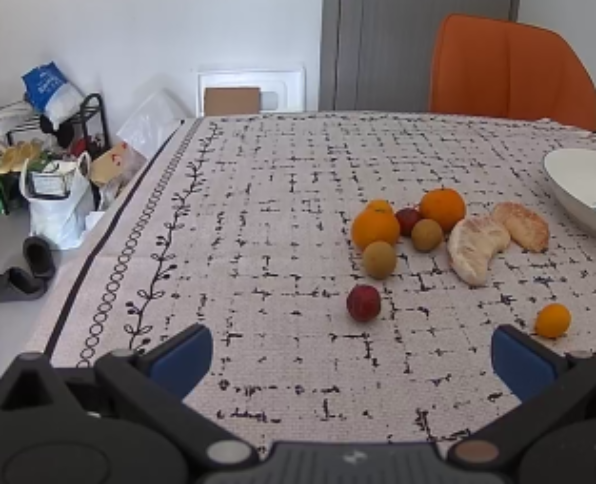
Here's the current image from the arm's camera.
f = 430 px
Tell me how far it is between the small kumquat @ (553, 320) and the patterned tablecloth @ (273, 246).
22.1 centimetres
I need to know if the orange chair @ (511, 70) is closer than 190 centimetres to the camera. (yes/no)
yes
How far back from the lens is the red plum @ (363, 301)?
26.8 centimetres
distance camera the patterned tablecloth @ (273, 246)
34.6 centimetres
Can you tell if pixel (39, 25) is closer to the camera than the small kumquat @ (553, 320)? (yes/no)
no
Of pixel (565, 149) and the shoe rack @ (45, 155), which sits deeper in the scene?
the shoe rack @ (45, 155)
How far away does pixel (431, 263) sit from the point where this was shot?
32.6 centimetres
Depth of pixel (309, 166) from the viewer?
46.5 centimetres
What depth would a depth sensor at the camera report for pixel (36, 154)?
165.0 centimetres
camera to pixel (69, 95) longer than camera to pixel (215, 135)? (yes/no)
yes
